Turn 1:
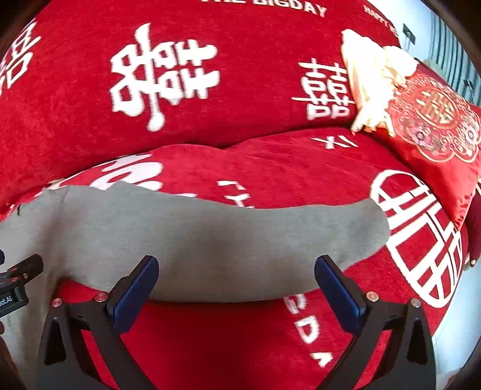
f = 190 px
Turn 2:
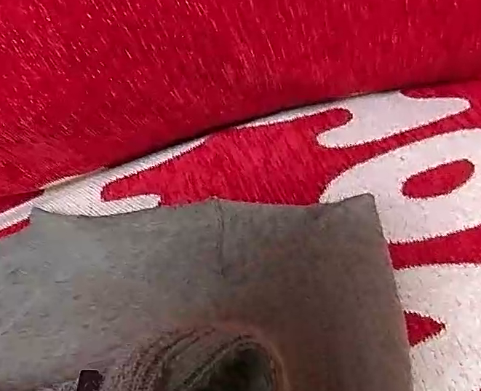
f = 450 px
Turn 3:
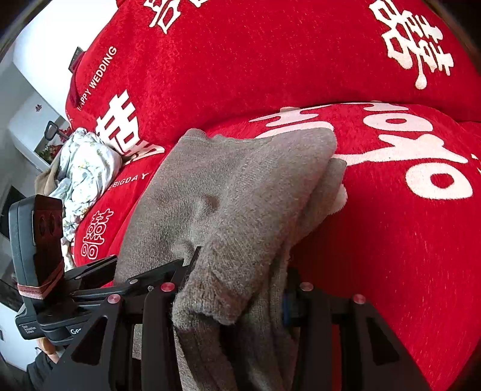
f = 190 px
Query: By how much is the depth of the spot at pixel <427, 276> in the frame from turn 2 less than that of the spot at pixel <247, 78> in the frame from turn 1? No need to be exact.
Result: 11 centimeters
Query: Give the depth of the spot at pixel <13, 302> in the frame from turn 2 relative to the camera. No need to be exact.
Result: 20 centimeters
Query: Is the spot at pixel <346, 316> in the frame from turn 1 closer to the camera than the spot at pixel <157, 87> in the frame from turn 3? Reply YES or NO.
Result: YES
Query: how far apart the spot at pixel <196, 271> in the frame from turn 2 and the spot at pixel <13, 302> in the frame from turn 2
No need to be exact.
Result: 10 centimeters
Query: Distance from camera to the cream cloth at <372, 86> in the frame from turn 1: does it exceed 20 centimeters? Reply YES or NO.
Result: YES
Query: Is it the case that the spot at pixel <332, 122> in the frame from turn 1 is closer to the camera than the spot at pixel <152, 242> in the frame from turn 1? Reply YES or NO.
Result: NO
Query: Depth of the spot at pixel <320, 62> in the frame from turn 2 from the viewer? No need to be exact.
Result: 22 centimeters
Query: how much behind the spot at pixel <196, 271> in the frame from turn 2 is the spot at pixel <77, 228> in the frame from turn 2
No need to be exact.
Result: 3 centimeters
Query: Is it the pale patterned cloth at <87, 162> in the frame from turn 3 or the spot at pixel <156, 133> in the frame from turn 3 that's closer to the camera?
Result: the spot at pixel <156, 133> in the frame from turn 3
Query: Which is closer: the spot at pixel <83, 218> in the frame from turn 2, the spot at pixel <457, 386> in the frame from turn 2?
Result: the spot at pixel <457, 386> in the frame from turn 2
